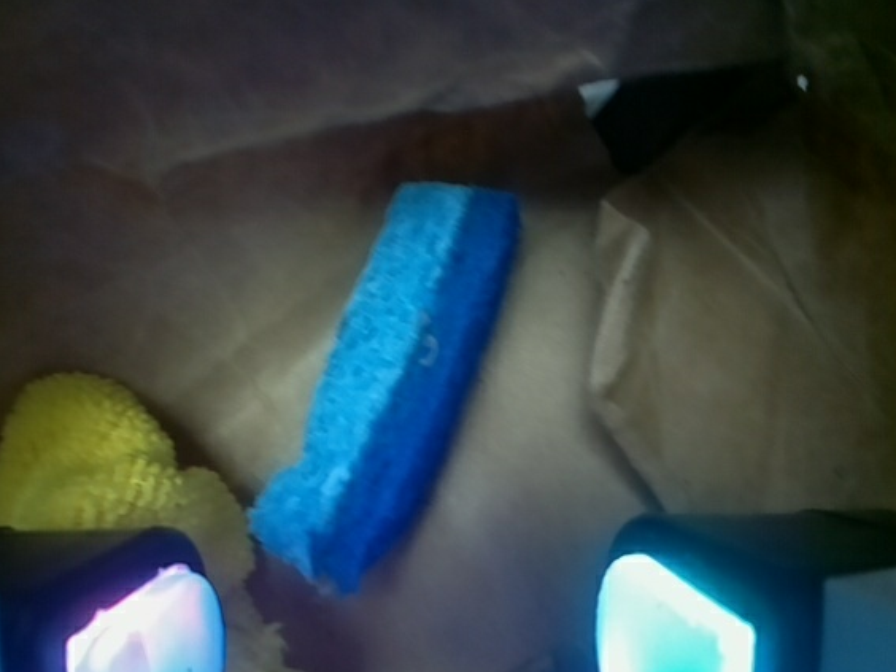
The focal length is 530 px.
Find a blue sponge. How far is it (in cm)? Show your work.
Position in the image: (415, 324)
Edges: (307, 576), (482, 189)
Size in pixels = √((482 - 307)² + (576 - 189)²) = 425 px
Real size ≈ 6.5 cm
Distance = focal length × real size / size in pixels = 530 × 6.5 / 425 = 8.1 cm
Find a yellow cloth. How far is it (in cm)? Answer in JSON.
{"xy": [80, 459], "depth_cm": 8.0}
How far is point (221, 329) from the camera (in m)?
0.104
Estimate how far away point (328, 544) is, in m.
0.074
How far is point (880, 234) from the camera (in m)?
0.089
